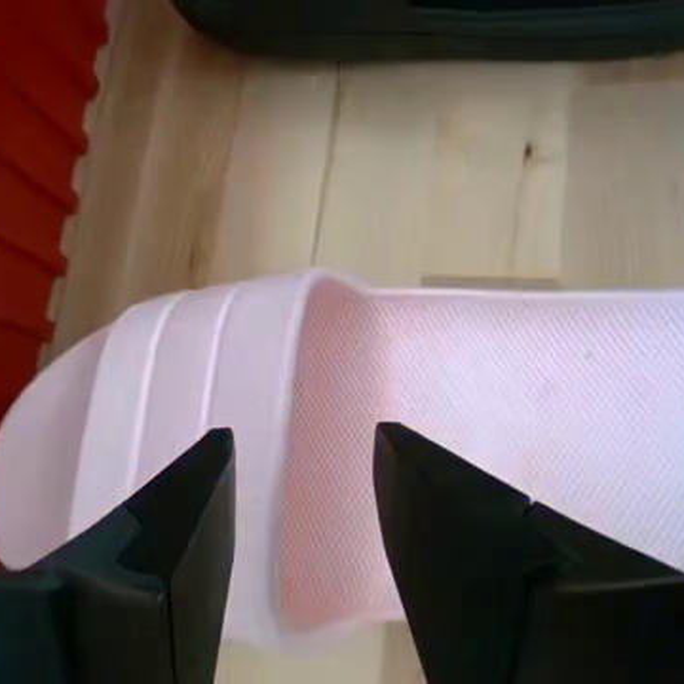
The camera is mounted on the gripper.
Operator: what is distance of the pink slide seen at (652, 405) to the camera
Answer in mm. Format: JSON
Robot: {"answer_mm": 153}
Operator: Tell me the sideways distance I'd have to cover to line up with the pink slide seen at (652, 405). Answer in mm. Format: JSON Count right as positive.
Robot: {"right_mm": 90}
